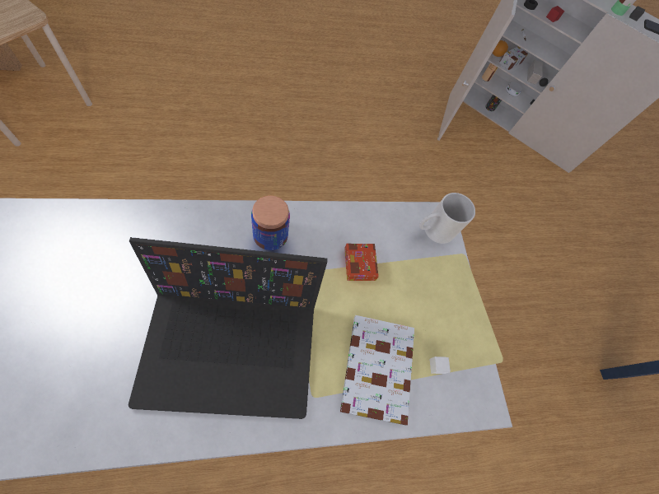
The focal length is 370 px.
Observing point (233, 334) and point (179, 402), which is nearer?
point (179, 402)

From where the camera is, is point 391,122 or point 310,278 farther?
point 391,122

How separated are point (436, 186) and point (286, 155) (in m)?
0.835

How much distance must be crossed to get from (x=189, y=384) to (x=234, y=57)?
2084 mm

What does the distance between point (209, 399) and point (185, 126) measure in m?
1.633

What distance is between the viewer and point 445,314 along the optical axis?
0.861m

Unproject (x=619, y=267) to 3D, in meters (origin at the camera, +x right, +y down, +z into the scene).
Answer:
(1.538, 0.112, 1.951)

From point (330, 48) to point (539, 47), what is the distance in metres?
1.209

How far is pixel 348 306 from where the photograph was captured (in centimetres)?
83.5

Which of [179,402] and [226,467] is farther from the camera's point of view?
[226,467]

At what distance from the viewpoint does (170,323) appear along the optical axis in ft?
2.460

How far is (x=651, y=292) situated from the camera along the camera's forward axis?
6.275 ft

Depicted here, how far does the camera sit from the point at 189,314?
2.509 ft

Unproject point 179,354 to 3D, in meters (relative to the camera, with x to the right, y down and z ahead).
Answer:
(-0.297, 0.213, 0.728)

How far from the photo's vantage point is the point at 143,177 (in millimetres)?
1769

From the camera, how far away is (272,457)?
4.417 feet

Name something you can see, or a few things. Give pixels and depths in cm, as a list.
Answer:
- book (379, 370): 77.0 cm
- cube (439, 365): 77.6 cm
- jar (270, 222): 76.6 cm
- box (361, 262): 85.8 cm

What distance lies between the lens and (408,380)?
2.526 feet
